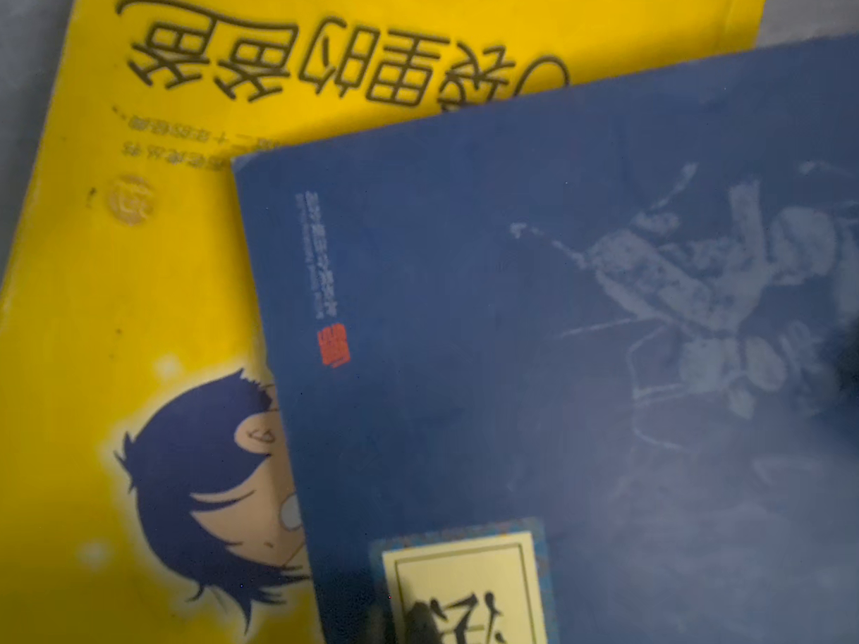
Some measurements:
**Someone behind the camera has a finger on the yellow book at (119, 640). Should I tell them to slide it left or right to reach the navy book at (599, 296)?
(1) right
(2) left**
(1) right

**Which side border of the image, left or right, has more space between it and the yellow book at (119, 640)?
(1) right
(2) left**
(1) right

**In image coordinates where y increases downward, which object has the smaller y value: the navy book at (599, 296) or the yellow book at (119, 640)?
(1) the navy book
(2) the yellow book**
(1) the navy book

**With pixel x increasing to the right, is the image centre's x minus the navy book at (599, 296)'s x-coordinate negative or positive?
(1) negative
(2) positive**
(1) negative

